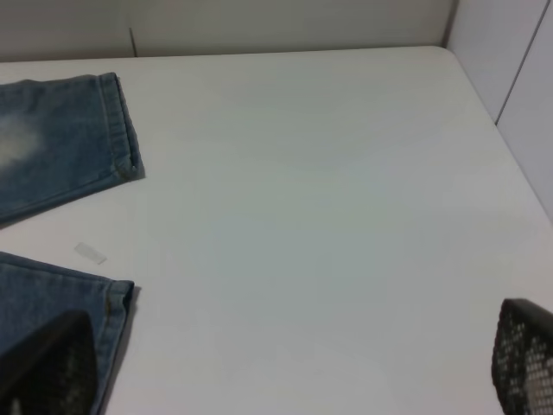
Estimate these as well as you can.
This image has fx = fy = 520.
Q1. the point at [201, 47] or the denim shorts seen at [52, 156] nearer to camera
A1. The denim shorts seen at [52, 156].

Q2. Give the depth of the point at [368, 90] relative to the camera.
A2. 0.637 m.

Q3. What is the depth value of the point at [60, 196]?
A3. 0.492 m.

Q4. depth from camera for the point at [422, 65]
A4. 0.677 m.

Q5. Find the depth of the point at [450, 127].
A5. 0.595 m.

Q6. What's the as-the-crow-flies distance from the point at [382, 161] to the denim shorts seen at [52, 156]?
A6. 0.334 m.

